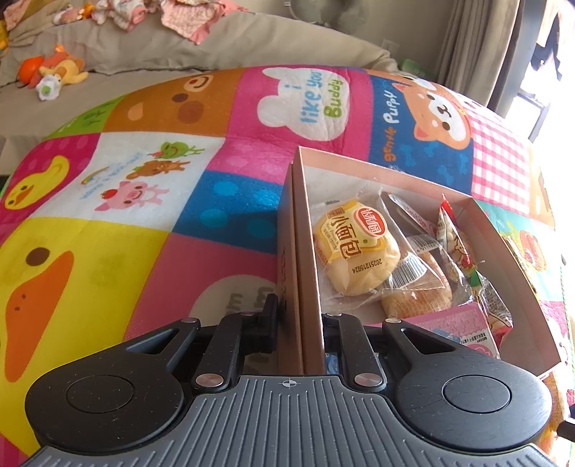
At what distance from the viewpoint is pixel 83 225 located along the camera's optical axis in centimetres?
18.1

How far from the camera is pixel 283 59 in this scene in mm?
819

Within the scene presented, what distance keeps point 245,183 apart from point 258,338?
194 mm

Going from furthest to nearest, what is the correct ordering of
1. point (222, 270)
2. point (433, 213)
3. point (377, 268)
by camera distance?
point (433, 213) > point (222, 270) > point (377, 268)

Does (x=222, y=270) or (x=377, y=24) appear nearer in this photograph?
(x=222, y=270)

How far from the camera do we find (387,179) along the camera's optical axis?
0.220m

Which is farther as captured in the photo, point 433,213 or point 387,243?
point 433,213

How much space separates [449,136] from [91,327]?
50.6cm

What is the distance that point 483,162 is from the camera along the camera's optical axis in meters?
0.373

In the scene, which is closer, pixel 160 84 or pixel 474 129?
pixel 160 84

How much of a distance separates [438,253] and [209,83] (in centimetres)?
36.0

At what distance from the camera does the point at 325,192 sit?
0.215 meters

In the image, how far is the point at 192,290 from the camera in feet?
0.537

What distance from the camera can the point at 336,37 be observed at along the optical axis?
2.567 ft

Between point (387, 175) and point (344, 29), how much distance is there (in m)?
0.978

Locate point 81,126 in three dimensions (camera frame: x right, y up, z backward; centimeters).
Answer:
(-33.2, 17.7, -30.4)

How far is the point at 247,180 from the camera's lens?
265 millimetres

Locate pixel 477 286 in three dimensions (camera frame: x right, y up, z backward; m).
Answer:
(0.142, -0.037, -0.165)

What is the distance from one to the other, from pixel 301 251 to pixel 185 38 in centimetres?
106.3

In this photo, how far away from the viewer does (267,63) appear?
0.830 metres

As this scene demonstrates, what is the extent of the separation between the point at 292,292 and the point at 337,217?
0.081 meters

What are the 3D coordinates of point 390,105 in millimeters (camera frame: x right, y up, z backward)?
(154, 202, -356)

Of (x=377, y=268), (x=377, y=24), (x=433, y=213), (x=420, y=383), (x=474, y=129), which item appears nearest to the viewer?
(x=420, y=383)
